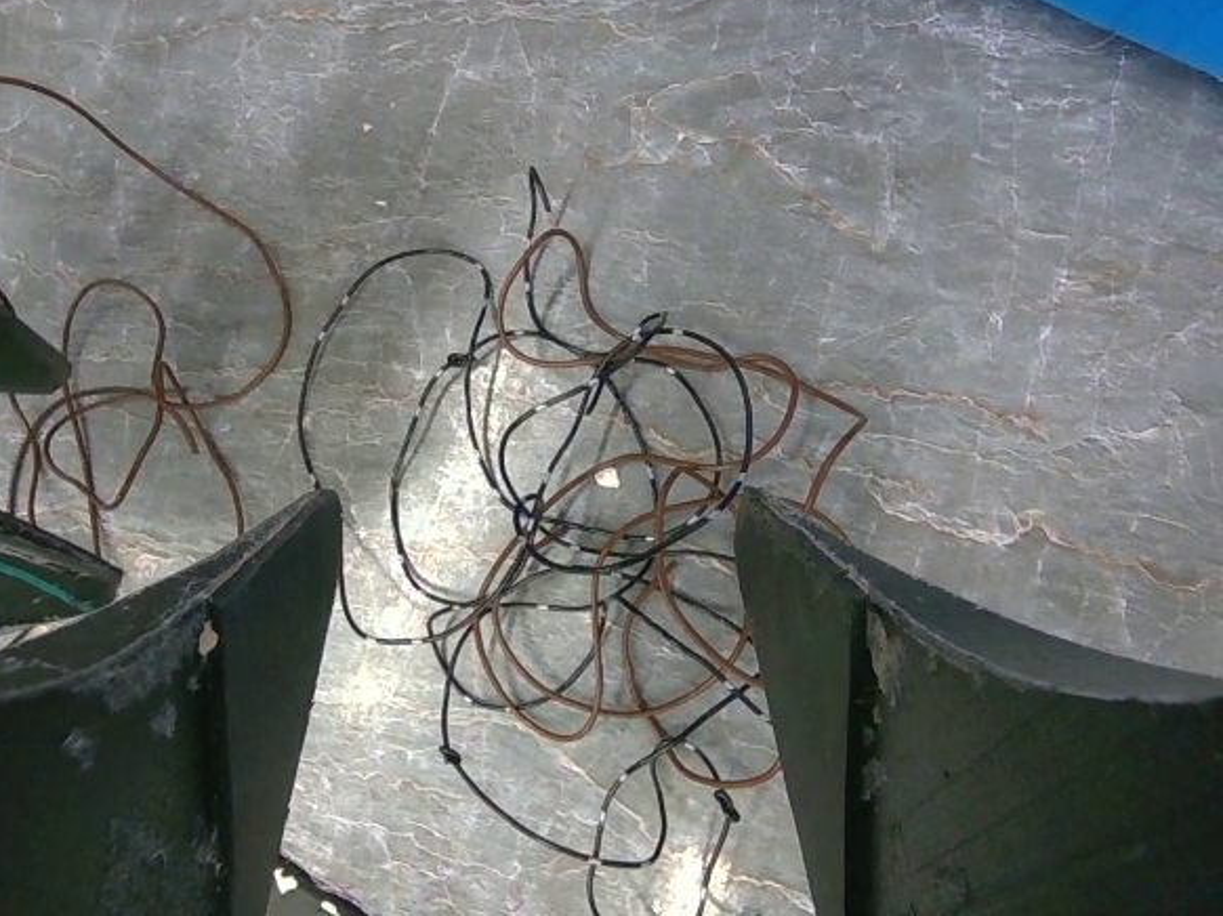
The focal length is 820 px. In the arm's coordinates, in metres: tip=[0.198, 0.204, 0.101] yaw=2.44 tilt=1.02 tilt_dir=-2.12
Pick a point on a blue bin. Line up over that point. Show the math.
Blue bin: pixel (1177, 13)
Where the gripper would land: (614, 510)
Gap right in the picture ≈ 0.134 m
Gap up in the picture ≈ 0.107 m
Picture right, in the arm's axes = (cos(yaw), sin(yaw)) = (cos(2.44), sin(2.44)) = (-0.764, 0.645)
Picture up, in the arm's axes = (-sin(yaw), cos(yaw)) = (-0.645, -0.764)
Move = gap right × picture right + gap up × picture up = 0.134 × (-0.764, 0.645) + 0.107 × (-0.645, -0.764) = (-0.171, 0.005) m
Target = tip + move = (0.198, 0.204) + (-0.171, 0.005) = (0.027, 0.209) m
Distance to move = √((-0.171)² + 0.005²) = 0.171 m
Lined up before the move (within 0.02 m)? 0.171 ≥ 0.02, so no
